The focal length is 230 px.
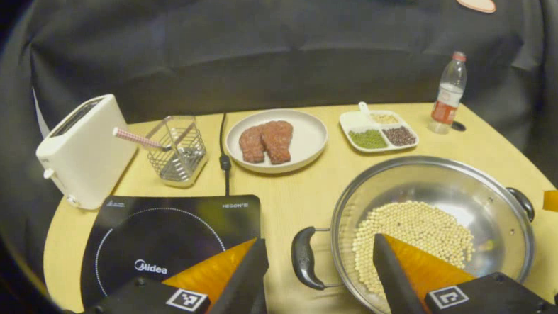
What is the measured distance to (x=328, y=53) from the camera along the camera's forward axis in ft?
1.67

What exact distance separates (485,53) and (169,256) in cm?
100.5

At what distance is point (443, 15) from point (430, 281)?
726 millimetres

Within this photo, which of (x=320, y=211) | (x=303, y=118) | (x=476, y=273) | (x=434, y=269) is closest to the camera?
(x=434, y=269)

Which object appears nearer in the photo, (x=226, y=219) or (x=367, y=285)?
(x=367, y=285)

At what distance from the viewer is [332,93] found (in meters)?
0.60

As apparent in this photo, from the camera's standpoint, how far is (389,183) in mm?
297

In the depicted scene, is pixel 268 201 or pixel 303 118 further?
pixel 303 118

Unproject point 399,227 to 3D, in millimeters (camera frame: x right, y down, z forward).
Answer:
(162, 116, 268)

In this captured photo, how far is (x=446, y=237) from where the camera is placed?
0.770 feet

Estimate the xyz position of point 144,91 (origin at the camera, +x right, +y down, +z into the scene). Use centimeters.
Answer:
(-40.4, -20.4, 55.2)

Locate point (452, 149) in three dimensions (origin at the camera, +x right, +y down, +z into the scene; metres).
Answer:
(0.390, -0.012, 0.403)

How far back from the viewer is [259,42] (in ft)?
1.61

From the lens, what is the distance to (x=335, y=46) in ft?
1.62

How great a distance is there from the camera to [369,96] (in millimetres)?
596

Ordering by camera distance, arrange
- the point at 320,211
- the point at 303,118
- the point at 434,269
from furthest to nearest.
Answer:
the point at 303,118 → the point at 320,211 → the point at 434,269

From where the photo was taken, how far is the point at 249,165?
41.9 centimetres

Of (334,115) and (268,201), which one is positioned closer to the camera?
(268,201)

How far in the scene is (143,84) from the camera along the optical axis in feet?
1.76

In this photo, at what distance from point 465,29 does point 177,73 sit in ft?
2.85

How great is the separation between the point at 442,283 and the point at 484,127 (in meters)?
0.67

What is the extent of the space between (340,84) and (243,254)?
1.864 ft

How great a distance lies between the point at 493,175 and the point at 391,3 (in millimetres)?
533
